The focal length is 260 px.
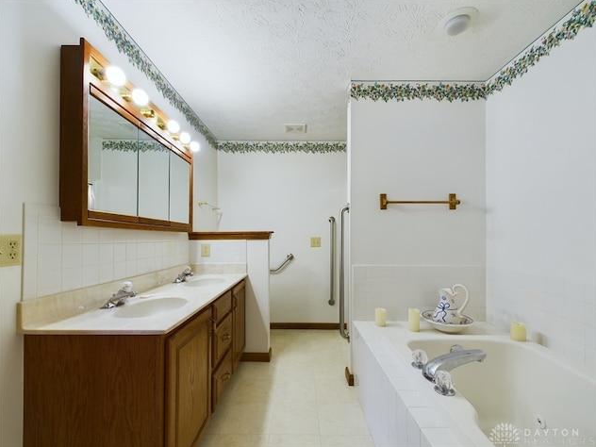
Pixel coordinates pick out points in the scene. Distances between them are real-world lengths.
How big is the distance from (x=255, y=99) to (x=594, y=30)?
79.6 inches

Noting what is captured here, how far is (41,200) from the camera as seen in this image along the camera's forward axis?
1.03 metres

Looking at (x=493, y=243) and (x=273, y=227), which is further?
(x=273, y=227)

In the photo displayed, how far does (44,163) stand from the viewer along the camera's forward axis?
1051 millimetres

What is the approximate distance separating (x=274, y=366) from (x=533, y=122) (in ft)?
8.35

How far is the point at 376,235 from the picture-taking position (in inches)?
78.3

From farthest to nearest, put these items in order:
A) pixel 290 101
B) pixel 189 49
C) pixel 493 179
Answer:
pixel 290 101
pixel 493 179
pixel 189 49

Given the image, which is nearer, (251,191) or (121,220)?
(121,220)

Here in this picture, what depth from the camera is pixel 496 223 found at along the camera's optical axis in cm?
188

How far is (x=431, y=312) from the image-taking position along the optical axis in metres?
1.90

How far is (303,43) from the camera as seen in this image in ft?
5.08

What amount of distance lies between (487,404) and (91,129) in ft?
8.06

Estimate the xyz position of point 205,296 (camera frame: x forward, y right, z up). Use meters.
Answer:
(1.50, -0.53, -0.42)

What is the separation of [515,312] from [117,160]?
257 centimetres

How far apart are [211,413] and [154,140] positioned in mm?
1718

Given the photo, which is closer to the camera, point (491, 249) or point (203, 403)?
point (203, 403)

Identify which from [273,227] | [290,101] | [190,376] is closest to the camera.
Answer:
[190,376]

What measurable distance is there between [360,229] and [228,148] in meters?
2.06

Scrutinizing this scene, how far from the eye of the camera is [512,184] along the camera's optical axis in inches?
67.6

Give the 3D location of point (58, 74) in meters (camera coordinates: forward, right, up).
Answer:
(1.11, -1.01, 0.63)

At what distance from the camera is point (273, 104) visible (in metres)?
2.31

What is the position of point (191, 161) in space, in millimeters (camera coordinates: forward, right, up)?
(2363, -952, 556)

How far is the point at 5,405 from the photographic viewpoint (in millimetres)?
913
